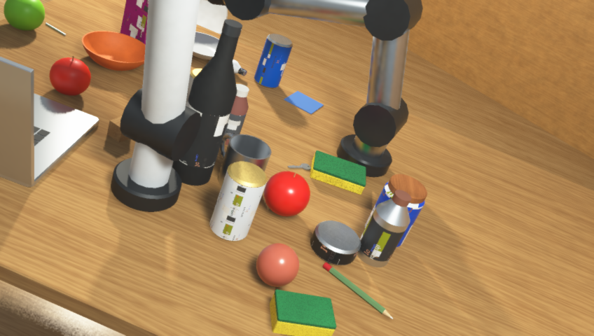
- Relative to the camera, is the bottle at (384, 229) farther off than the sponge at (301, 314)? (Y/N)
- Y
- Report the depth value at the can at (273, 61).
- about 148.4 cm
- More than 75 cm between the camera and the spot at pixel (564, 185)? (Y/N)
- Y
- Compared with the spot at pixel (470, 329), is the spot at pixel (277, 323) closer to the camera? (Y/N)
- Y
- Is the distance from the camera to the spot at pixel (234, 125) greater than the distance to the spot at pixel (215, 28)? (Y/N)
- N
